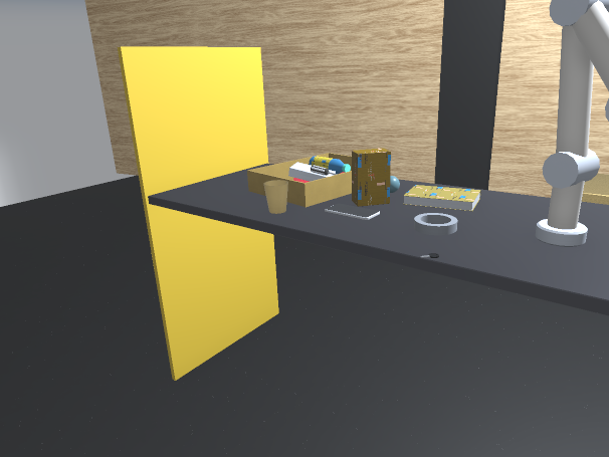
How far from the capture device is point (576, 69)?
937 mm

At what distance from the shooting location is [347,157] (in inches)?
69.19

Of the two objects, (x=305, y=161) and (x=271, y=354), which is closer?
(x=305, y=161)

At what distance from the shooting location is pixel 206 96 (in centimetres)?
173.5

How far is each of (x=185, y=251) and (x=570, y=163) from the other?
1333 mm

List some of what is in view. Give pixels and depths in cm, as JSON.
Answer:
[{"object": "phone", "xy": [352, 211], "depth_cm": 131.4}, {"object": "book", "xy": [442, 197], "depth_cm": 134.2}, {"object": "cup", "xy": [276, 195], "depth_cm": 132.4}]

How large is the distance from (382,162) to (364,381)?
36.43 inches

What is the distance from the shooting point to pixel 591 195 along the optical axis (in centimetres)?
243.8

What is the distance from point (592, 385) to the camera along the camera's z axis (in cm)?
173.9

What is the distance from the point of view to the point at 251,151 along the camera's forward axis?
197.8cm

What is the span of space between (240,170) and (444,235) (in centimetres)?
106.0

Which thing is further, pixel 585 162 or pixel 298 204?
pixel 298 204

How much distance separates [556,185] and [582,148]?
91 millimetres

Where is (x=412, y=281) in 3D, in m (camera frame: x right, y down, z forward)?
(0.616, 0.303, 2.610)

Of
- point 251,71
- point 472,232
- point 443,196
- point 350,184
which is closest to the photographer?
point 472,232

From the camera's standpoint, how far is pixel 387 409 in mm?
1662

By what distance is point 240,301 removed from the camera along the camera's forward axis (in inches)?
82.37

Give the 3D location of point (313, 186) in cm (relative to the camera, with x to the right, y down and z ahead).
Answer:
(2.6, -13.0, 140.0)
